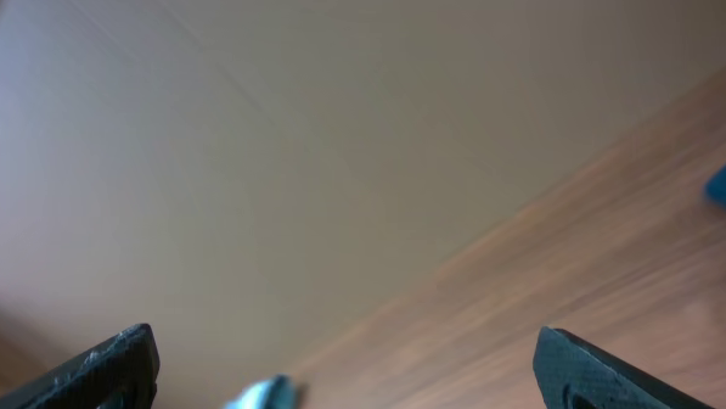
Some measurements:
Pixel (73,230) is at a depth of 722 mm.
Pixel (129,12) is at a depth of 531 mm.
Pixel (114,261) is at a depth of 745 mm.
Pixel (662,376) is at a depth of 304 mm.
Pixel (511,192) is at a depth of 599 mm.
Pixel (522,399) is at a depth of 378 mm.
